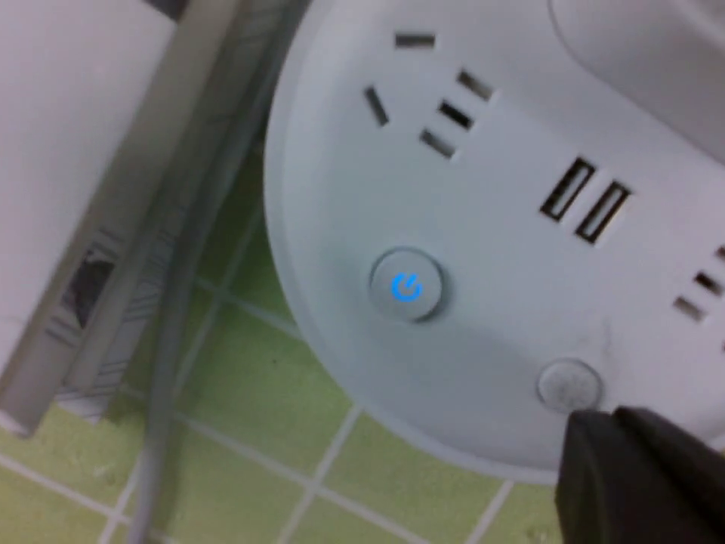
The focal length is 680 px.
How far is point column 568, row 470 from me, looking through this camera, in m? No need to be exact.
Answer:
Looks like 0.10m.
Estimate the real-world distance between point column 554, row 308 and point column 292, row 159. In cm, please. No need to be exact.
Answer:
Best guess: 6cm.
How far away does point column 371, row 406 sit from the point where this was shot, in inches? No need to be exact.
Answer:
It's 6in away.
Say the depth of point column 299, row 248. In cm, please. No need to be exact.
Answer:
It's roughly 15cm from the lens.
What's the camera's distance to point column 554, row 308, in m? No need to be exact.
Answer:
Roughly 0.15m from the viewpoint.
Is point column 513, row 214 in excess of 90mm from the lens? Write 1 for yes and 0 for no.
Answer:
1
